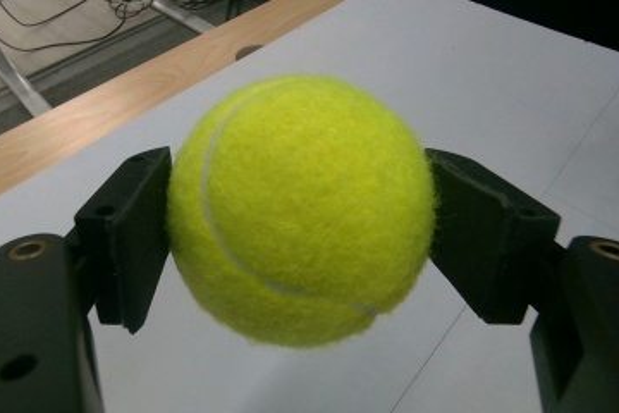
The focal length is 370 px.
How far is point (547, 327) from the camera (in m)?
0.072
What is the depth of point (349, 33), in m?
0.423
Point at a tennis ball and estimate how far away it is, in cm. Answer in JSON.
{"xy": [300, 191], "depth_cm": 8.2}
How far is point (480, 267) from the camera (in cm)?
8.6
